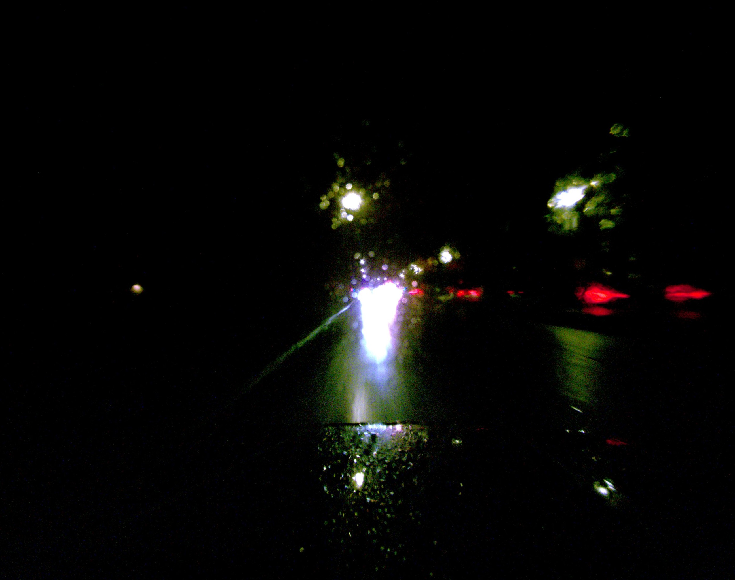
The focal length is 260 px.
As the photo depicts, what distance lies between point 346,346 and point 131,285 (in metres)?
37.5

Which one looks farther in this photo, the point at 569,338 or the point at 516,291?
the point at 516,291

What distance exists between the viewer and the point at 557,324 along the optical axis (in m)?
9.61

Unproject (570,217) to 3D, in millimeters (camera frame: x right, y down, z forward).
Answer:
(28908, -10903, 37070)

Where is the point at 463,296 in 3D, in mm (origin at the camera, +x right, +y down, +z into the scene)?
(12640, 560, 34563)

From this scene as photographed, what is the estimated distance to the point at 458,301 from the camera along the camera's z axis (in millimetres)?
23801

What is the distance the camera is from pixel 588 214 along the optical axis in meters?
34.1

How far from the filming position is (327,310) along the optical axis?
2122 cm

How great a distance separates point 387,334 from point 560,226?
42.2 metres

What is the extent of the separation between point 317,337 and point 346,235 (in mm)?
14224

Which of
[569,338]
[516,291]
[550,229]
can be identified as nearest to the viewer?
[569,338]

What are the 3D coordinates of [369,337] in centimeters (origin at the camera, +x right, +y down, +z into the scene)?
(4, 158, 913)

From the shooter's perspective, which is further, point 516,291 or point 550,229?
point 550,229

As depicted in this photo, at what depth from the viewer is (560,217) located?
39.1 metres

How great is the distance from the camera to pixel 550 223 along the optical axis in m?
41.2

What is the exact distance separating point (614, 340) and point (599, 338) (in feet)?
1.56

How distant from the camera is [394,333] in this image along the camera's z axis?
983 centimetres

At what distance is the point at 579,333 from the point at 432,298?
23.2 m

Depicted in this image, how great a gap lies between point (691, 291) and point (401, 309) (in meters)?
15.5

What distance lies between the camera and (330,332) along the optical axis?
1045cm

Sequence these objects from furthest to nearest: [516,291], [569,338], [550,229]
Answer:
[550,229], [516,291], [569,338]

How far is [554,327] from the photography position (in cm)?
956
